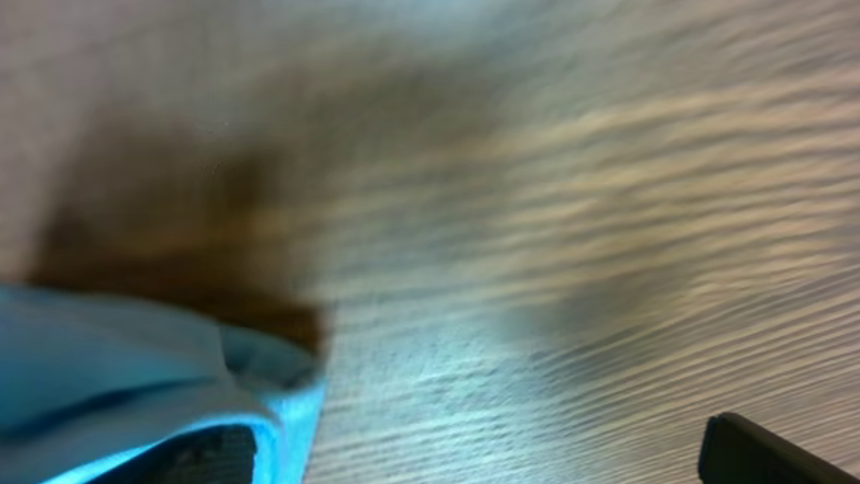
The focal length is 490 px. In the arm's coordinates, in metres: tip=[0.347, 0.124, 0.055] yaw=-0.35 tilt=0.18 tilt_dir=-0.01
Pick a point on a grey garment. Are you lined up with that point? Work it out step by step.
Grey garment: pixel (127, 374)
Where the gripper would land: (445, 302)
Error right in the picture ≈ -0.082 m
Error up in the picture ≈ -0.003 m
Picture right, in the arm's axes = (cos(yaw), sin(yaw)) = (cos(-0.35), sin(-0.35)) = (0.939, -0.343)
Picture up, in the arm's axes = (-sin(yaw), cos(yaw)) = (0.343, 0.939)
Move = error right * picture right + error up * picture up = -0.082 * (0.939, -0.343) + (-0.003) * (0.343, 0.939) = (-0.078, 0.025) m
Target = tip + move = (0.347, 0.124) + (-0.078, 0.025) = (0.269, 0.149) m
Length of the move = sqrt((-0.078)^2 + 0.025^2) = 0.082 m
Lined up (within 0.02 m)? 0.082 >= 0.02, so no
